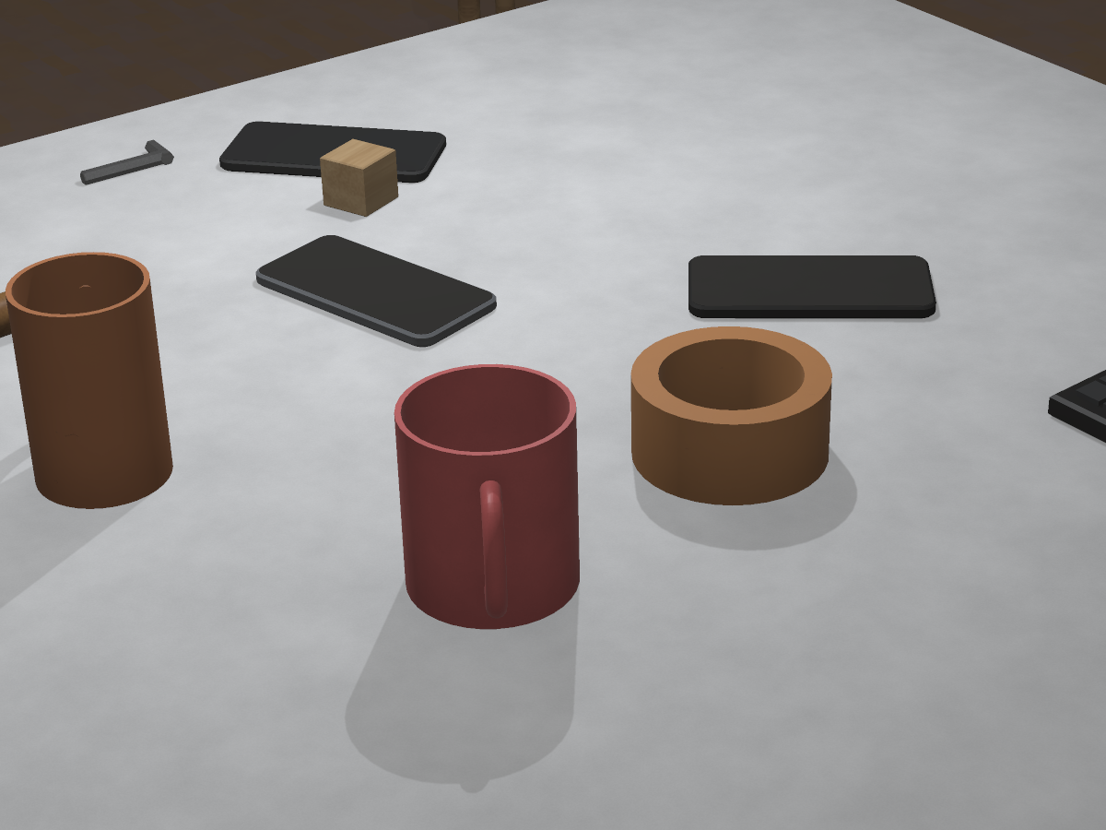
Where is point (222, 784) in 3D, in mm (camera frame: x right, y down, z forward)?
(-143, 160, 1009)

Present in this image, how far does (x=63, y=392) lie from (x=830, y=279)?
471mm

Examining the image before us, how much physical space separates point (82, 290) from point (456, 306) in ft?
0.800

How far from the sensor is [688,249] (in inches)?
57.00

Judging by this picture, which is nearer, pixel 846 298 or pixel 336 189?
pixel 846 298

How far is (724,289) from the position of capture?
4.536 ft

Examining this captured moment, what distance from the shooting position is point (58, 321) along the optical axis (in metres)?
1.149

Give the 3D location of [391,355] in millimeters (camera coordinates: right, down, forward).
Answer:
(-93, -34, 1339)

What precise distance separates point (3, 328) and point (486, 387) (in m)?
0.365

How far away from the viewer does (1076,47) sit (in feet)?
11.476

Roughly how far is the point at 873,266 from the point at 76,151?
56.3 cm

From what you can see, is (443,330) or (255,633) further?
(443,330)

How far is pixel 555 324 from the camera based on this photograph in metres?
1.367

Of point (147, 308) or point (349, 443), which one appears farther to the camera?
point (349, 443)

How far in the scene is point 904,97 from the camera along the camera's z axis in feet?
5.410

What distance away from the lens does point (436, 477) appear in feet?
3.504

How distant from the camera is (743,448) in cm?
117.5
